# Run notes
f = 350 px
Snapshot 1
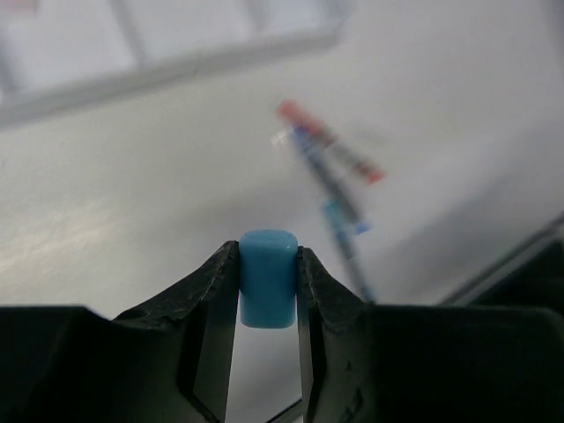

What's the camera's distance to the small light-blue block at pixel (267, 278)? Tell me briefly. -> Around 5.2 in.
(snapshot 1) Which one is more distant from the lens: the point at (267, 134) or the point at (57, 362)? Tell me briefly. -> the point at (267, 134)
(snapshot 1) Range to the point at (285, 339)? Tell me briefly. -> That's 11.5 in.
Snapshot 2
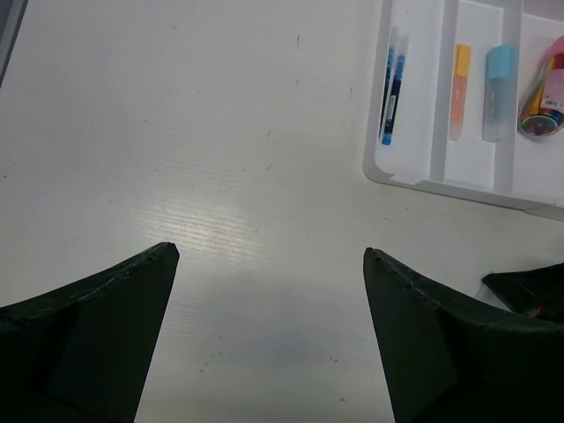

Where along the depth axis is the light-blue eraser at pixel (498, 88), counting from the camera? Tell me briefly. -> I'd say 16.1 in.
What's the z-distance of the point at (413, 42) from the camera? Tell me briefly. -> Roughly 16.5 in from the viewpoint.
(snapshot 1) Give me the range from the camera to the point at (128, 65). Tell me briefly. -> Depth: 10.0 in.
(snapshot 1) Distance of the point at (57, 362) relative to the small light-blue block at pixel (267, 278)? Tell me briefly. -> I'd say 4.0 in.
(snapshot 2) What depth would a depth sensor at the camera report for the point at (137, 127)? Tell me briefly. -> Around 14.4 in.
